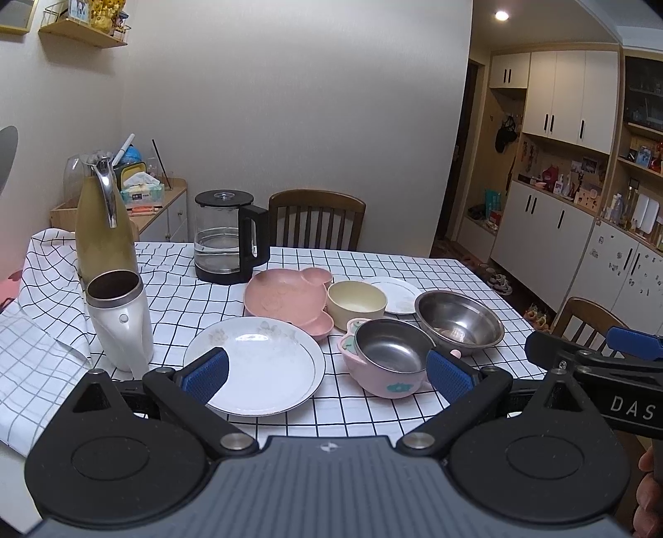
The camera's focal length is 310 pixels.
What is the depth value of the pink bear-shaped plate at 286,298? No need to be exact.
62 cm

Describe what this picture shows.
A black two-jawed gripper is in front of a dining table set with plates, bowls, a glass kettle and two tall jugs, with white cabinets in the background.

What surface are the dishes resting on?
A table with a checked cloth

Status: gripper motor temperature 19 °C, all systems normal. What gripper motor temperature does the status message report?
19 °C

